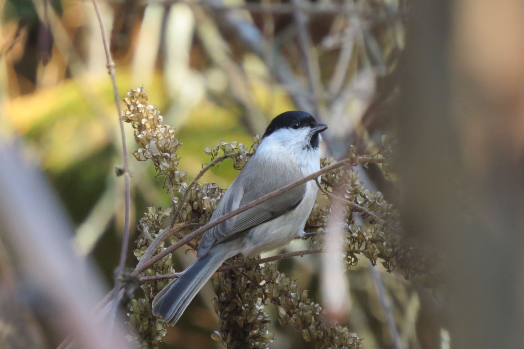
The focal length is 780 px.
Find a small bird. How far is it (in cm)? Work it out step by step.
Position in the image: (261, 220)
Edge pixels: (166, 322), (320, 124)
Size in pixels = sqrt((320 - 166)**2 + (322 - 124)**2) = 251 px
Real size ~ 11.3 cm
Distance = focal length * real size / size in pixels = 780 * 11.3 / 251 = 35.1 cm
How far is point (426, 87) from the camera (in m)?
0.175
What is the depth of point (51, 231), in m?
0.159
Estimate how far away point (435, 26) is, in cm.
17.5
